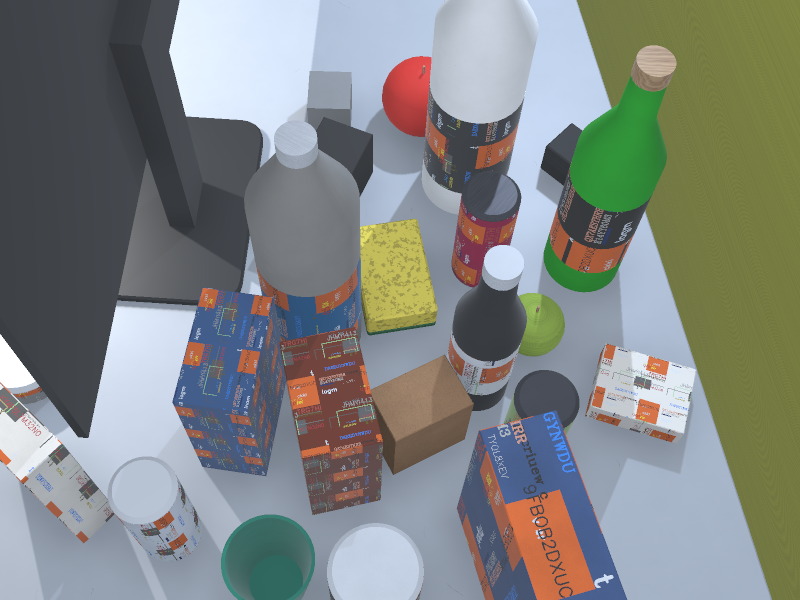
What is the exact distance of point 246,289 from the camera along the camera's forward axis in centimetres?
100.0

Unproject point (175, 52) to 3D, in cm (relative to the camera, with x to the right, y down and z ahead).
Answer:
(-25.0, -27.5, 113.3)

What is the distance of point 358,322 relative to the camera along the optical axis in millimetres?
935

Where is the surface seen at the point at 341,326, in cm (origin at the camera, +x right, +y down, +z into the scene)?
(-5.1, 2.3, 89.6)

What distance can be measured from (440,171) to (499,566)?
1.307 feet

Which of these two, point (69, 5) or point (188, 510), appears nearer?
point (69, 5)

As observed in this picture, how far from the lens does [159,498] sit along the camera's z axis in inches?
30.20

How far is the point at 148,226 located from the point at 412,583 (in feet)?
1.516

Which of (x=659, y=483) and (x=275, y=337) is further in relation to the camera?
(x=659, y=483)

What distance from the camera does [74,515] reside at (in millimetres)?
830

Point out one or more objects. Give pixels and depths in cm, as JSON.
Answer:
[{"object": "sponge", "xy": [395, 278], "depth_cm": 97.3}]

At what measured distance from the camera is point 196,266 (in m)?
0.999

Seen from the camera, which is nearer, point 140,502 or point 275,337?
point 140,502

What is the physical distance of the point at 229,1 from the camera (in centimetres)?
116.9

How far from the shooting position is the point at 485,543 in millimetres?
806

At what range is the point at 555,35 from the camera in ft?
3.804

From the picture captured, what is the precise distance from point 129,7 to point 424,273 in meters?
0.359

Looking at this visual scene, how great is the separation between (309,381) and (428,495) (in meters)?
0.192
